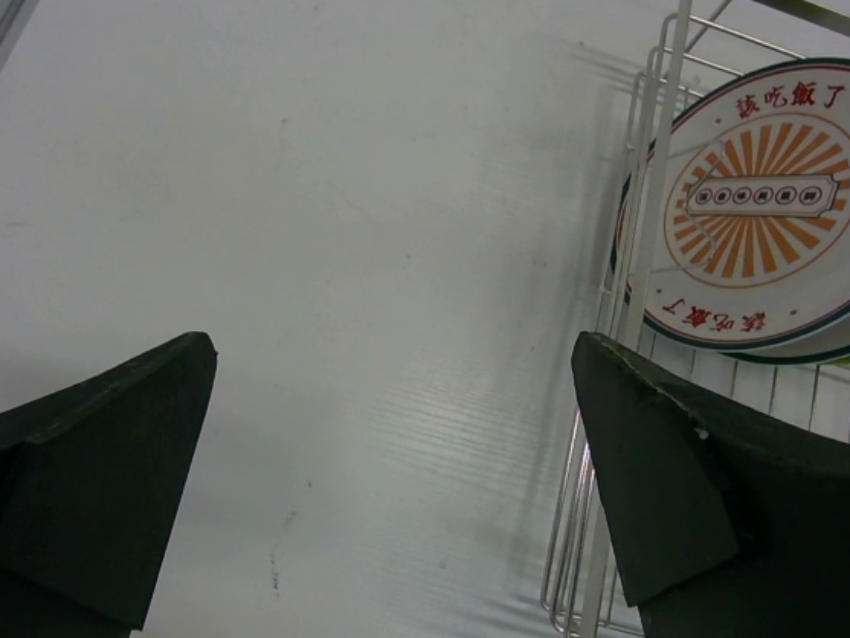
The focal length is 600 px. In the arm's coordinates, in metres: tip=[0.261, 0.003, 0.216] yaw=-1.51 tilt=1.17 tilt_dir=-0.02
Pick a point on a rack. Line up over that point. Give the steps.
Rack: pixel (675, 72)
Spot straight below the gripper: (339, 406)
Error right in the picture ≈ 0.182 m
Error up in the picture ≈ 0.182 m
Picture right, in the arm's axes = (cos(yaw), sin(yaw)) = (cos(-1.51), sin(-1.51)) = (0.061, -0.998)
Picture up, in the arm's axes = (-sin(yaw), cos(yaw)) = (0.998, 0.061)
Move = error right × picture right + error up × picture up = 0.182 × (0.061, -0.998) + 0.182 × (0.998, 0.061) = (0.193, -0.171) m
Target = tip + move = (0.261, 0.003) + (0.193, -0.171) = (0.454, -0.168) m
Length of the move = √(0.193² + (-0.171)²) = 0.258 m
Lined up before moving (within 0.02 m)? 0.258 ≥ 0.02, so no
